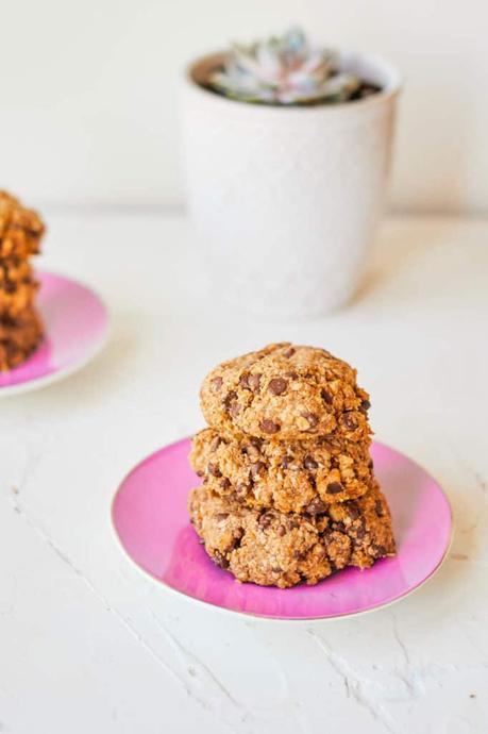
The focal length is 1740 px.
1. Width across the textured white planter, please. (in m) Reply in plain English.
To grasp the textured white planter, the gripper must open about 0.108 m.
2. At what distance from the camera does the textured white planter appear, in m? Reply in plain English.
The range from the camera to the textured white planter is 0.951 m.
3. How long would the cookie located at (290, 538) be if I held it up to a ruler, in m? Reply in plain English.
A ruler laid along the cookie located at (290, 538) would read about 0.083 m.
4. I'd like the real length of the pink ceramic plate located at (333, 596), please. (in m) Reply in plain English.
Physically, the pink ceramic plate located at (333, 596) is about 0.142 m in length.
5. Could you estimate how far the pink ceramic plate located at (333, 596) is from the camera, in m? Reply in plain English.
The camera sees the pink ceramic plate located at (333, 596) at a depth of 0.722 m.
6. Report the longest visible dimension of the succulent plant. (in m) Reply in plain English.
Taking its longest dimension, the succulent plant measures about 0.081 m.
